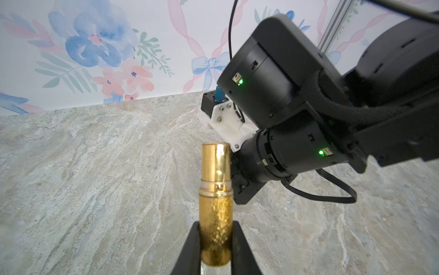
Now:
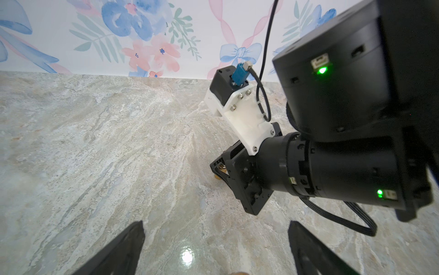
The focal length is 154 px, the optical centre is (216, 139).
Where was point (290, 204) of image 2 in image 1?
[273, 203]
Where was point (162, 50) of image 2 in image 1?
[133, 73]
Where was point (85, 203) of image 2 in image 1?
[68, 243]
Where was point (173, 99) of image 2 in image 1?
[151, 119]
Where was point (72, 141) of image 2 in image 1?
[49, 181]
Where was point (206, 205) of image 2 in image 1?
[191, 220]
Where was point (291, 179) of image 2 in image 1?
moved
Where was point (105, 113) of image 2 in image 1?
[81, 146]
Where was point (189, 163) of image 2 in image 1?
[171, 182]
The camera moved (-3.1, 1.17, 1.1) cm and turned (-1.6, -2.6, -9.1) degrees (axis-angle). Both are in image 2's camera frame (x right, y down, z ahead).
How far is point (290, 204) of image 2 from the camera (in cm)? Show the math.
In image 1: (273, 203)
Lens distortion: small
With the camera's turn undone = (273, 203) rotated by (1.6, 2.6, 9.1) degrees = (270, 208)
Parallax in x = 270 - 290 = -20 px
Pixels from centre = 270 - 216 = 54 px
Depth = (focal length × move right - pixels from centre × move ahead) / parallax = (154 × (-3.1) - 54 × 1.1) / (-20) = (-477.4 - 59.4) / (-20) = -536.8 / (-20) = 26.8 cm
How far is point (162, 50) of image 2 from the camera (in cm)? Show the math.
In image 1: (133, 73)
Lens distortion: small, but non-square pixels can throw off triangulation
Estimated depth ≈ 42.4 cm
